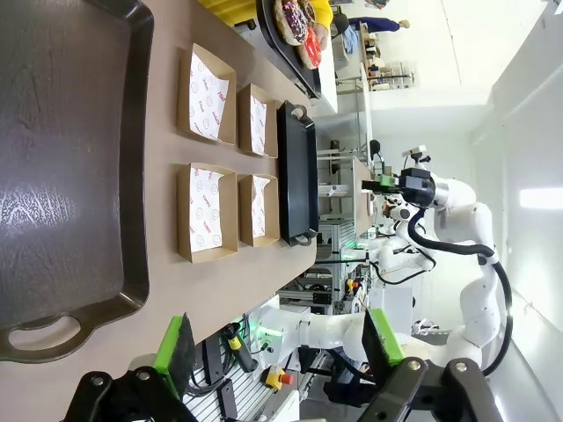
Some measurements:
| additional distance the point at (x=338, y=397) beyond the point at (x=118, y=62) | 2.4 m |
| camera proximity the point at (x=314, y=290) vs the point at (x=449, y=271) | the point at (x=314, y=290) |
| the point at (x=116, y=170) observed depth | 0.3 m |
| depth at the point at (x=494, y=98) | 3.3 m |
| Distance (the point at (x=449, y=271), the point at (x=118, y=62)) | 4.4 m |
| camera depth of the point at (x=147, y=312) | 0.4 m |
| dist the point at (x=147, y=312) to the point at (x=314, y=290) | 2.3 m |
